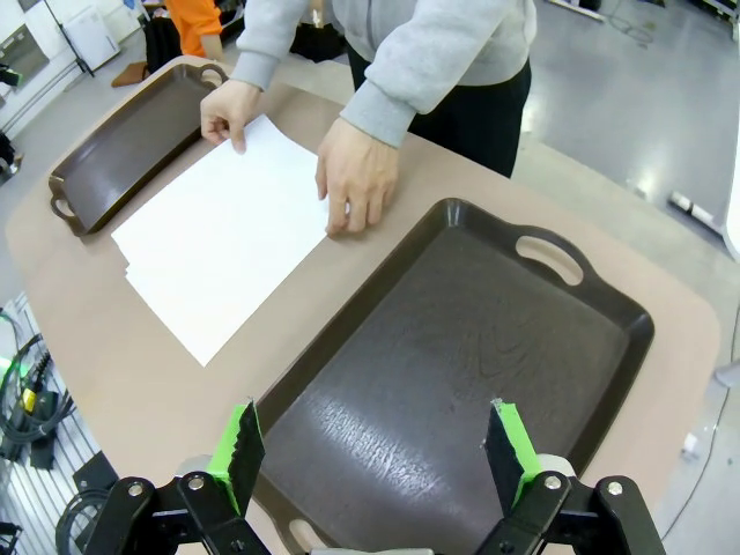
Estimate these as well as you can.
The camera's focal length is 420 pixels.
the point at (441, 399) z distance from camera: 40 centimetres
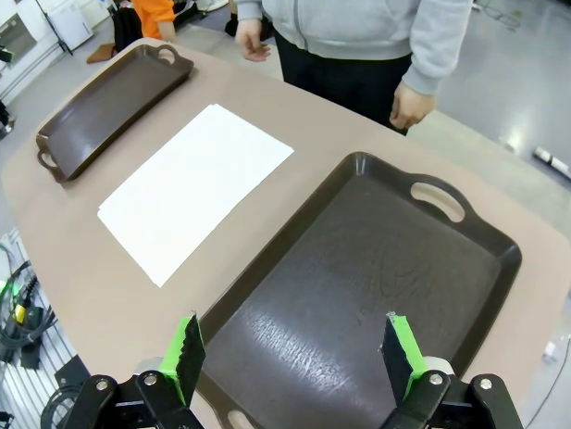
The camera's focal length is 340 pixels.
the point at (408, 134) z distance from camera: 161 centimetres
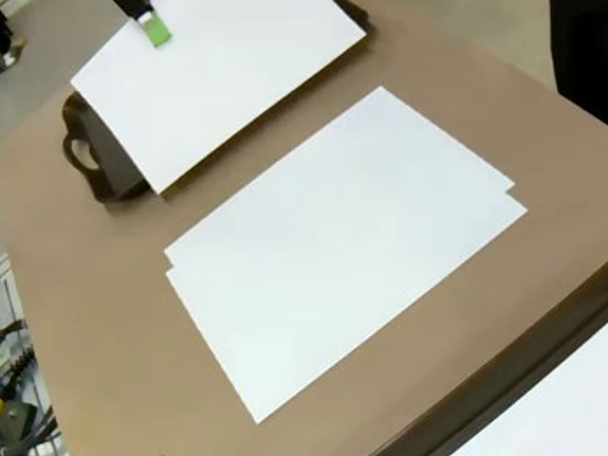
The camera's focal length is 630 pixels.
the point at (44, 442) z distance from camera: 73 centimetres
